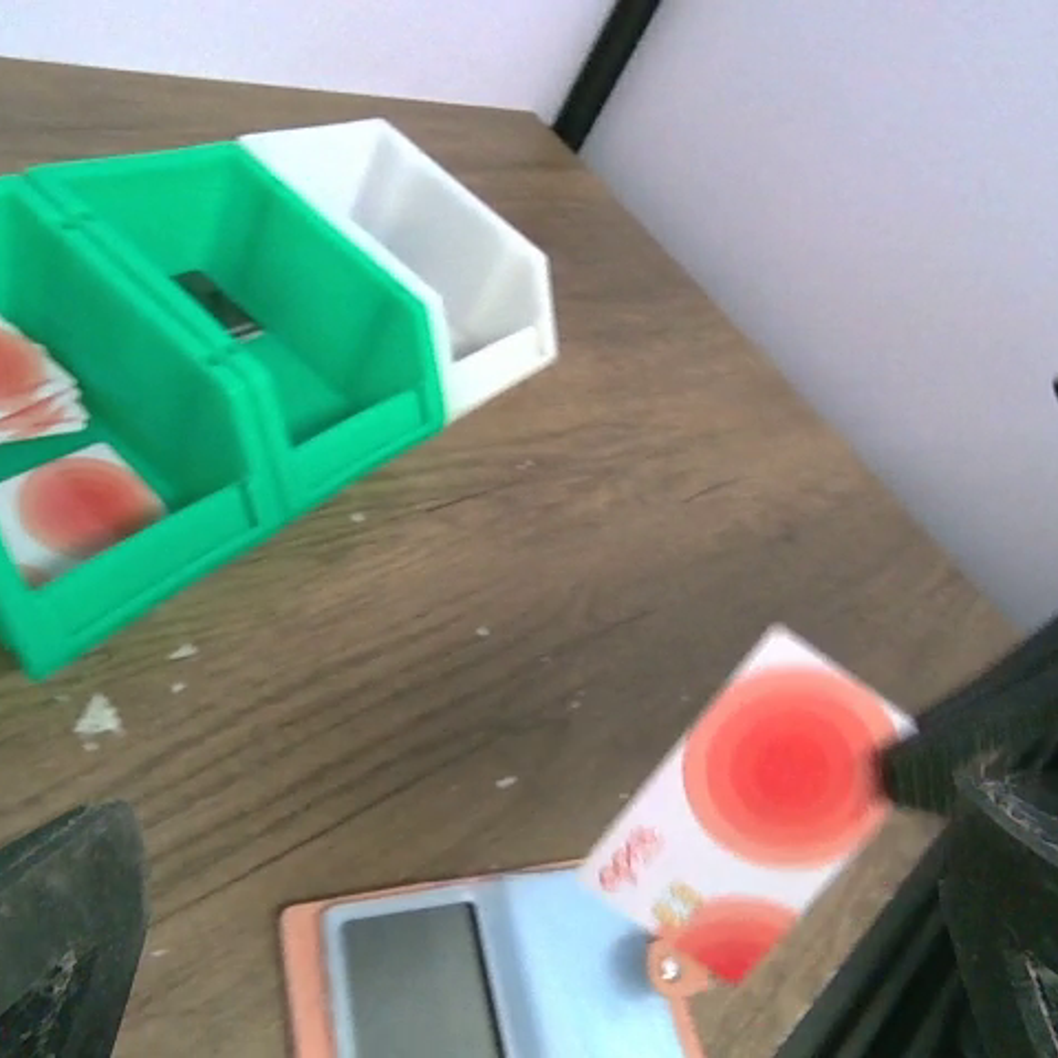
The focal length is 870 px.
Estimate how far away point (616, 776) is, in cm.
41.4
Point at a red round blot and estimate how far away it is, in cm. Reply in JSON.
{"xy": [770, 776], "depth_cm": 21.1}
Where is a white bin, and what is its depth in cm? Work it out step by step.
Location: (457, 256)
Opposite edges: (340, 126), (528, 378)
Apparent size = sqrt((528 - 340)^2 + (378 - 126)^2) = 314 px
True size: about 18.8 cm
Depth = focal length * true size / apparent size = 870 * 18.8 / 314 = 52.1 cm
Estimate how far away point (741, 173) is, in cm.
79.6
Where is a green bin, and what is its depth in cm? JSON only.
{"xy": [157, 419], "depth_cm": 37.6}
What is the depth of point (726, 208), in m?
0.814
